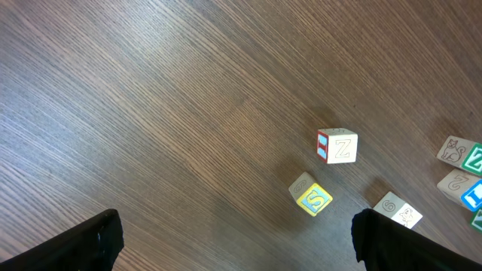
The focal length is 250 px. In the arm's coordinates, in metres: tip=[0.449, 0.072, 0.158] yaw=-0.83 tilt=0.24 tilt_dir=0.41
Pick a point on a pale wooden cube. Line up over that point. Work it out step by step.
Pale wooden cube: pixel (337, 144)
Where the gripper would land: (227, 131)
Error right in the picture ≈ 0.106 m
Error up in the picture ≈ -0.007 m
Picture right, in the arm's axes = (cos(yaw), sin(yaw)) = (cos(-0.83), sin(-0.83)) = (0.675, -0.738)
Picture up, in the arm's axes = (-sin(yaw), cos(yaw)) = (0.738, 0.675)
Move = error right × picture right + error up × picture up = 0.106 × (0.675, -0.738) + (-0.007) × (0.738, 0.675) = (0.066, -0.083) m
Goal = tip + move = (0.449, 0.072) + (0.066, -0.083) = (0.515, -0.011) m
Distance to move = √(0.066² + (-0.083)²) = 0.106 m
Lined up before the move (within 0.02 m)? 0.106 ≥ 0.02, so no
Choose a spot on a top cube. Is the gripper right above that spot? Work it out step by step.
Top cube: pixel (461, 150)
Where the gripper would land: (227, 131)
Error right in the picture ≈ 0.253 m
Error up in the picture ≈ -0.017 m
Picture right, in the arm's axes = (cos(yaw), sin(yaw)) = (cos(-0.83), sin(-0.83)) = (0.675, -0.738)
Picture up, in the arm's axes = (-sin(yaw), cos(yaw)) = (0.738, 0.675)
Move = error right × picture right + error up × picture up = 0.253 × (0.675, -0.738) + (-0.017) × (0.738, 0.675) = (0.158, -0.198) m
Goal = tip + move = (0.449, 0.072) + (0.158, -0.198) = (0.607, -0.126) m
Distance to move = √(0.158² + (-0.198)²) = 0.253 m
Lined up (within 0.02 m)? 0.253 ≥ 0.02, so no
